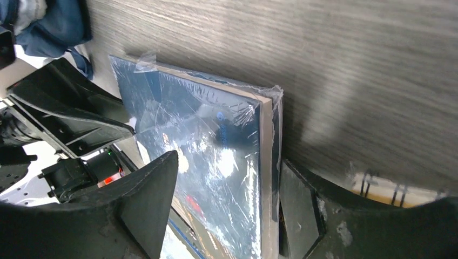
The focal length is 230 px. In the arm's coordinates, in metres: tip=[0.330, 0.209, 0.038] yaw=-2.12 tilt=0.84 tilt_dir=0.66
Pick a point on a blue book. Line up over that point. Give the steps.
Blue book: at (205, 162)
Going straight down, the gripper lands at: (225, 156)
Error right in the image ≈ -0.018 m
Error up in the image ≈ -0.016 m
Image right, in the arm's axes = (cos(yaw), sin(yaw)) = (cos(-2.12), sin(-2.12)) = (-0.522, -0.853)
Image up, in the arm's axes = (-sin(yaw), cos(yaw)) = (0.853, -0.522)
Move = error right × image right + error up × image up = -0.018 × (-0.522, -0.853) + (-0.016) × (0.853, -0.522) = (-0.004, 0.024) m
New position = tip + move = (0.330, 0.209) + (-0.004, 0.024) = (0.326, 0.233) m
Distance to move = √((-0.004)² + 0.024²) = 0.024 m
Lined up to begin with (within 0.02 m)? 0.024 ≥ 0.02, so no
